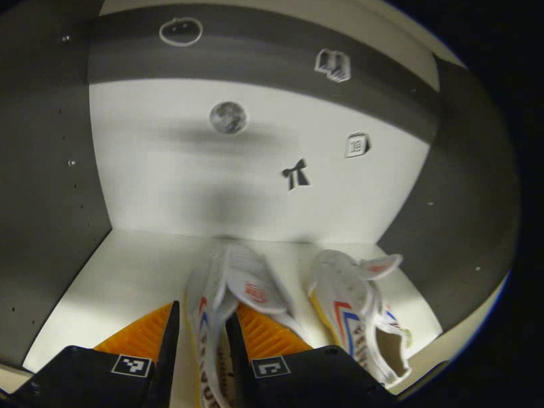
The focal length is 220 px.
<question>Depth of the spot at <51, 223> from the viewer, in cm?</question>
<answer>11.3 centimeters.</answer>
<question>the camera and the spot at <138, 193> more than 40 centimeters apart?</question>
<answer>No.</answer>
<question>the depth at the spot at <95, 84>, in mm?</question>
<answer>136 millimeters.</answer>
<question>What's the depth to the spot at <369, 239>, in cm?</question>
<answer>39.9 centimeters.</answer>
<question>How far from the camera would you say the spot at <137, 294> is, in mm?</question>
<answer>171 millimeters.</answer>
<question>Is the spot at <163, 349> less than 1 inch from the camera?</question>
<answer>No.</answer>
